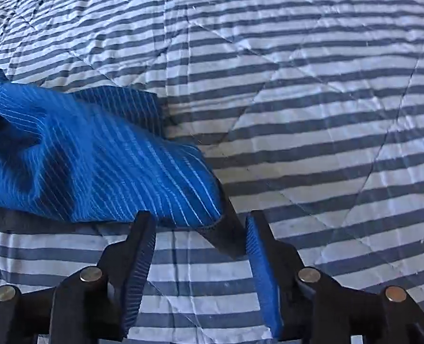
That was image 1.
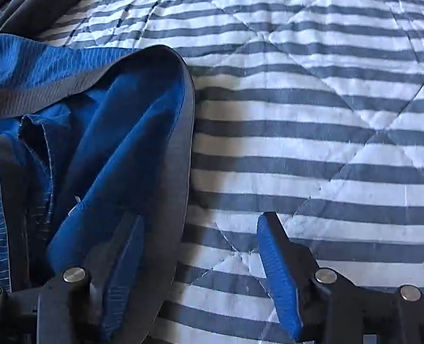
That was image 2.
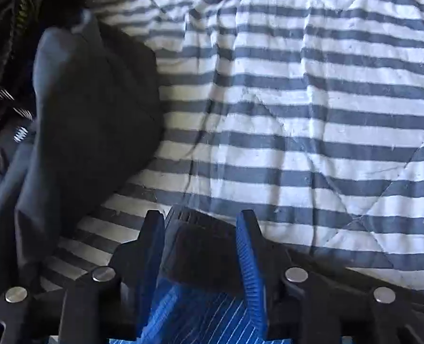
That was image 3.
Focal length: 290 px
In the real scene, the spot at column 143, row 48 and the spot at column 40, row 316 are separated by 19.6 cm, point to point.
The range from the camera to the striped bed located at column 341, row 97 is 16.3 cm.
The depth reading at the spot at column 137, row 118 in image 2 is 16.2 cm.
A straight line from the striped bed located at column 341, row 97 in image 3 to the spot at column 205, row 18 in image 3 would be 12.2 cm long.
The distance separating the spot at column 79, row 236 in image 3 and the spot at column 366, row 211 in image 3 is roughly 18.9 cm.
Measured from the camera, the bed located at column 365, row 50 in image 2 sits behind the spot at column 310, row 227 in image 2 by 2.4 cm.
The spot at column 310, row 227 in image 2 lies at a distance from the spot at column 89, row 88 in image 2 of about 15.7 cm.
